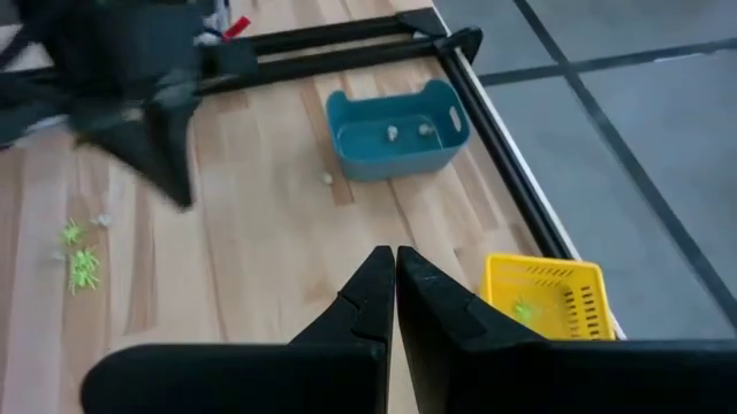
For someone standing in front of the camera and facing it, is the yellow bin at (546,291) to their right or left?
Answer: Left.
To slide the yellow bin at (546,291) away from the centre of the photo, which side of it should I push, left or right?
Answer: Left.
